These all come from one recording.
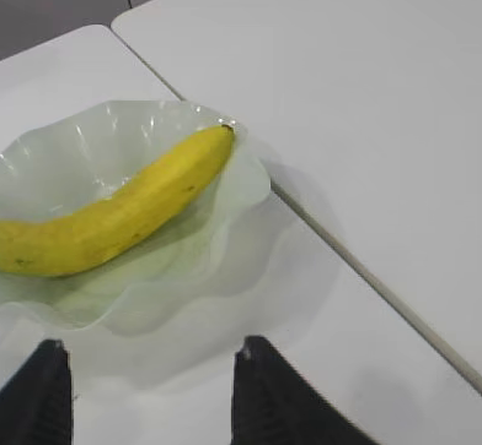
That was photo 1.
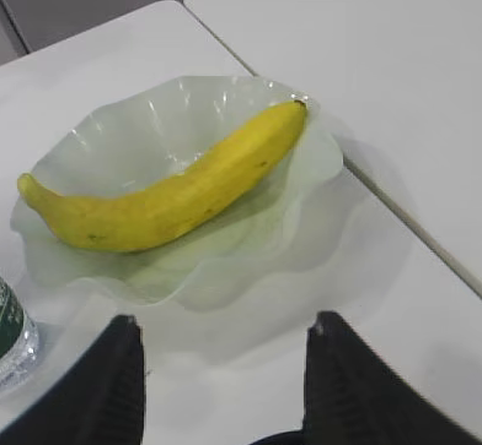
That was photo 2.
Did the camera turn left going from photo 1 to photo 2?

yes

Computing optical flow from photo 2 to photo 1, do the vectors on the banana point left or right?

left

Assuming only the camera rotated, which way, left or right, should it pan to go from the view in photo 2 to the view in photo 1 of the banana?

right

